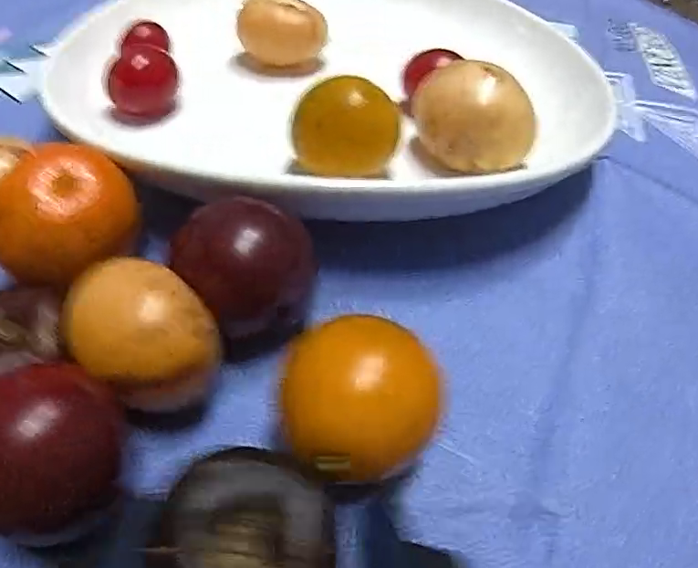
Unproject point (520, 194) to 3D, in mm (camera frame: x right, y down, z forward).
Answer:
(56, -30, 175)

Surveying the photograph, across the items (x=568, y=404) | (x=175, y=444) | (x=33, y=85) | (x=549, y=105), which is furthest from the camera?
(x=33, y=85)

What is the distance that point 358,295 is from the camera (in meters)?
0.172

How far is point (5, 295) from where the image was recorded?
0.440 feet

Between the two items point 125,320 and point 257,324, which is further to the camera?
point 257,324

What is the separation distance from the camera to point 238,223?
13.8 centimetres

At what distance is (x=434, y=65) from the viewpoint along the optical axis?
222 mm

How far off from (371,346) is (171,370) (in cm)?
4.4

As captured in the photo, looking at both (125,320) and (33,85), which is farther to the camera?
(33,85)

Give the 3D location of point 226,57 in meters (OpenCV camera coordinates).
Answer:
(-0.059, -0.121, 0.274)

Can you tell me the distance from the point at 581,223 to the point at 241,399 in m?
0.150

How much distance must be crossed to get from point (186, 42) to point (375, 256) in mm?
188

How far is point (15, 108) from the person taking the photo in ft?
0.829

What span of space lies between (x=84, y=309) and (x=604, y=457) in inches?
5.53

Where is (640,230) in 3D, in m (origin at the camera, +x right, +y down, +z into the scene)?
(0.124, -0.026, 0.214)

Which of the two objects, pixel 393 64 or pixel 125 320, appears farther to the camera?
pixel 393 64

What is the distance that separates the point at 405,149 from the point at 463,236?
0.047m

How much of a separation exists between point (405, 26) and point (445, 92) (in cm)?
15.1

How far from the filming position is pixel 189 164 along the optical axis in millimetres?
153

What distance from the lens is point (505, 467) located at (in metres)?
0.136

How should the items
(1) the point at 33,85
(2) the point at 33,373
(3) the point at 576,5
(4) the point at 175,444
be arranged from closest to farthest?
1. (2) the point at 33,373
2. (4) the point at 175,444
3. (1) the point at 33,85
4. (3) the point at 576,5

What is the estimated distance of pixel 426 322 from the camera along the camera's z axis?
0.547 ft

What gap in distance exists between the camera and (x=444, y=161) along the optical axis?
201 mm
